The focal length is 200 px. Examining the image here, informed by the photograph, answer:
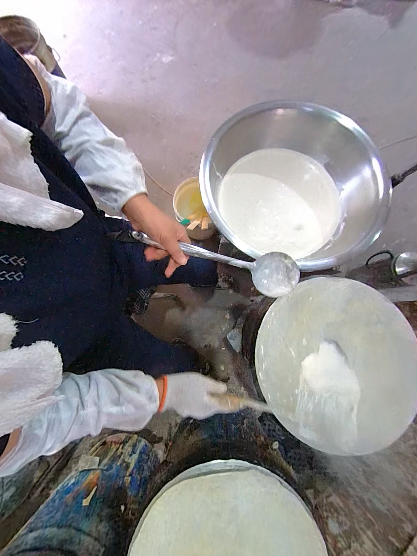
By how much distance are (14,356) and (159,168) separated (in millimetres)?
1501

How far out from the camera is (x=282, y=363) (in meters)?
0.455

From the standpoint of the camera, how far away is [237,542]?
0.382 metres

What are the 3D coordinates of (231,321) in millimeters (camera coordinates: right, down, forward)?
(130, 253, 1133)

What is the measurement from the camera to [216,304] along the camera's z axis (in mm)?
1154

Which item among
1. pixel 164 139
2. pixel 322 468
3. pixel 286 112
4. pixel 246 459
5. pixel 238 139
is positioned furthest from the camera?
pixel 164 139

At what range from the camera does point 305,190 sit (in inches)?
32.90

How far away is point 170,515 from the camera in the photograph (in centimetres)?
39.1

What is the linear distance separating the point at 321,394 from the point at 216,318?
0.734 meters

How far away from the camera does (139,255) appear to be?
0.550m

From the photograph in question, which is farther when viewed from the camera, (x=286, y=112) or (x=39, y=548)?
(x=286, y=112)

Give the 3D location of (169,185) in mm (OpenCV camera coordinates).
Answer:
(-257, -619, 1310)

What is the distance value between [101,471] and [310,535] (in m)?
0.618

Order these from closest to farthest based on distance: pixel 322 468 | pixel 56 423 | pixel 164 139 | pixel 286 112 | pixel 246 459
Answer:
pixel 56 423, pixel 246 459, pixel 286 112, pixel 322 468, pixel 164 139

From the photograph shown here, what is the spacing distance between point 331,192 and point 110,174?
860 millimetres

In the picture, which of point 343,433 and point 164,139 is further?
point 164,139

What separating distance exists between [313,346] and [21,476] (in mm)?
1073

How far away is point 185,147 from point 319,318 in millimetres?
1489

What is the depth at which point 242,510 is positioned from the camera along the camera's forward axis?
1.292 feet

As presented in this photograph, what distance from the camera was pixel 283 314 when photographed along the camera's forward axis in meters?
0.480

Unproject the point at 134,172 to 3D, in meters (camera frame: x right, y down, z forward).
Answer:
(-0.123, -0.175, 0.326)

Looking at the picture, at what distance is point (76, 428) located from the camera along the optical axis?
310 millimetres

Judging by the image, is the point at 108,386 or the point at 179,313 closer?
the point at 108,386
